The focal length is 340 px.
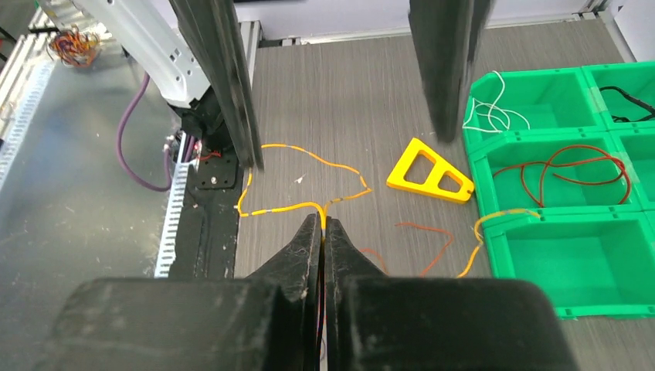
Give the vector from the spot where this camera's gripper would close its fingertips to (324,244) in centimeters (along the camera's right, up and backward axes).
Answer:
(0.2, -0.2, 4.0)

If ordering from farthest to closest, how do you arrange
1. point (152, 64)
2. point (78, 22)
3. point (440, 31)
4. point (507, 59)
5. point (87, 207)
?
1. point (78, 22)
2. point (507, 59)
3. point (87, 207)
4. point (152, 64)
5. point (440, 31)

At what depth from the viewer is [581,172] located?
0.512 metres

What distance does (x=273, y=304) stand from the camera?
4.1 cm

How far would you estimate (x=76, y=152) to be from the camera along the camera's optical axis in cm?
64.0

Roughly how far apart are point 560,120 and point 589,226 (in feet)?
0.680

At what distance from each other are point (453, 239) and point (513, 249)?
85 millimetres

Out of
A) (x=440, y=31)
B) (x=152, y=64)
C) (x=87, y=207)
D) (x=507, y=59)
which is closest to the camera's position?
(x=440, y=31)

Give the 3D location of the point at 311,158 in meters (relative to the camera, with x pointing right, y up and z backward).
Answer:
(-0.031, 0.050, -0.590)

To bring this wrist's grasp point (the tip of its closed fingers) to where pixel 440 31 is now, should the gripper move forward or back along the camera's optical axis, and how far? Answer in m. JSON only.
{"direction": "back", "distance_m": 0.022}

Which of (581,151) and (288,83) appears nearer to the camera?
(581,151)

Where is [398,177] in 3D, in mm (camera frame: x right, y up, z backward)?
(112, 15, -540)

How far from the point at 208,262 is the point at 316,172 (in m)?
0.227

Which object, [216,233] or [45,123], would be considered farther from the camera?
[45,123]

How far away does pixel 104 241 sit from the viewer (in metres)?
0.556

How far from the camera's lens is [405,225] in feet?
1.713

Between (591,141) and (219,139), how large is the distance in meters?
0.573

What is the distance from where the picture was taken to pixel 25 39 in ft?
2.599

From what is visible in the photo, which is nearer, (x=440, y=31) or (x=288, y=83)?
(x=440, y=31)

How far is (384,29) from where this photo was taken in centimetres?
72.9

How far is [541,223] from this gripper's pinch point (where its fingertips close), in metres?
0.395

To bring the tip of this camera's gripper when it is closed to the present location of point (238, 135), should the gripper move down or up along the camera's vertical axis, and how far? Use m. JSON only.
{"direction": "up", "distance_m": 0.036}

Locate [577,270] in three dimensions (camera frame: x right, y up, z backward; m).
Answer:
(0.352, -0.120, -0.469)

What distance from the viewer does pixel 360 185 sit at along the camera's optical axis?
1.829 ft

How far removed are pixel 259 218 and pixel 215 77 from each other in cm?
45.5

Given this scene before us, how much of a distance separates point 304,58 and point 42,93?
1.882 feet

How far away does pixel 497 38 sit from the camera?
2.186 ft
